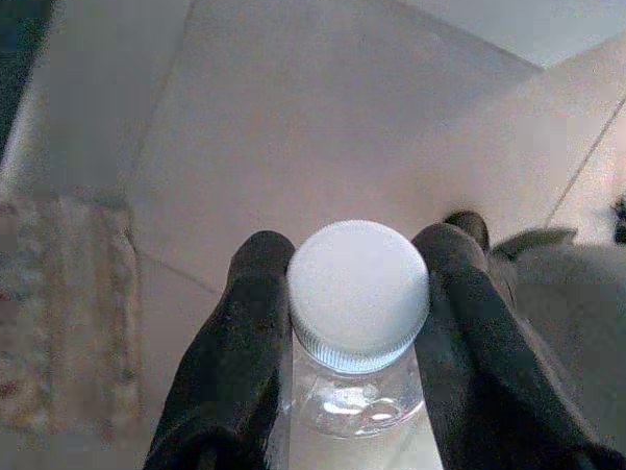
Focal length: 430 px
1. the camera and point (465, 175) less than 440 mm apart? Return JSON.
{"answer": false}
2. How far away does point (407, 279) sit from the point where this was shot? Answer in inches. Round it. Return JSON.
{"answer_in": 3}
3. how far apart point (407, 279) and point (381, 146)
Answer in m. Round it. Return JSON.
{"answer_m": 0.53}
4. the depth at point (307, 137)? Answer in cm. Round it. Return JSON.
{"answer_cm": 61}
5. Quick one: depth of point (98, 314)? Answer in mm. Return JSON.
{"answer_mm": 673}
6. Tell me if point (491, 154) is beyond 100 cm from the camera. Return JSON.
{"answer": false}
